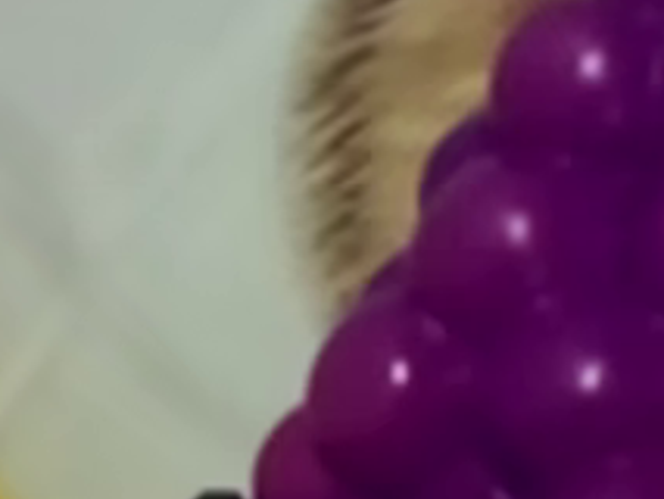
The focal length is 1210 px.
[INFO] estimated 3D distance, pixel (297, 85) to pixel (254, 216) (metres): 0.053
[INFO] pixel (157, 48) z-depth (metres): 0.509
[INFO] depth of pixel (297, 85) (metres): 0.465
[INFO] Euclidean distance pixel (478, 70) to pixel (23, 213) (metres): 0.203
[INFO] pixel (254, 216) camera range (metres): 0.468
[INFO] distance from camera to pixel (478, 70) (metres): 0.450
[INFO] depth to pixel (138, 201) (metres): 0.488
